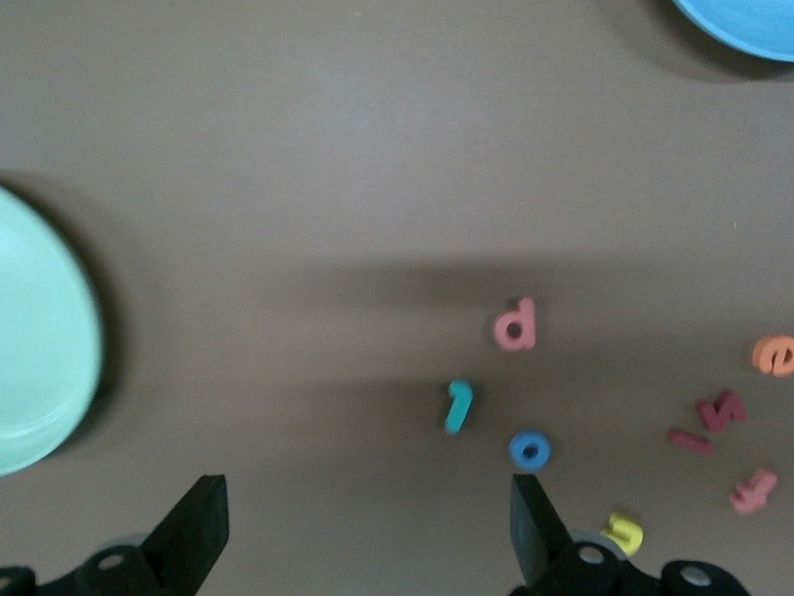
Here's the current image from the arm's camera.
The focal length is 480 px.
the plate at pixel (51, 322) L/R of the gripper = left
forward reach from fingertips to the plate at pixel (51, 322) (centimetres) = 15
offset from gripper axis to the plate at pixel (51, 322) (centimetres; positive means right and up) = [-21, 4]
